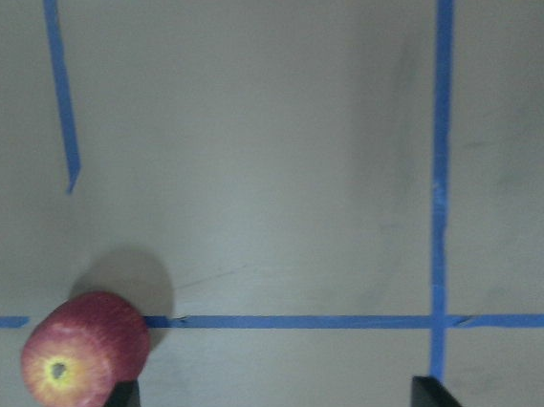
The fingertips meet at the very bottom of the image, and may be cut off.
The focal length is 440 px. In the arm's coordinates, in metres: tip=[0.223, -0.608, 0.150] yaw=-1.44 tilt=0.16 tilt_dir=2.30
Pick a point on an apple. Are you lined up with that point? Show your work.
Apple: at (90, 345)
Spot straight below the gripper: (286, 274)
Error right in the picture ≈ -0.117 m
Error up in the picture ≈ -0.031 m
Picture right, in the arm's axes = (cos(yaw), sin(yaw)) = (cos(-1.44), sin(-1.44)) = (0.130, -0.991)
Picture up, in the arm's axes = (-sin(yaw), cos(yaw)) = (0.991, 0.130)
Move = error right × picture right + error up × picture up = -0.117 × (0.130, -0.991) + (-0.031) × (0.991, 0.130) = (-0.046, 0.112) m
New position = tip + move = (0.223, -0.608) + (-0.046, 0.112) = (0.177, -0.496) m
Distance to move = √((-0.046)² + 0.112²) = 0.121 m
Lined up (within 0.02 m)? 0.121 ≥ 0.02, so no
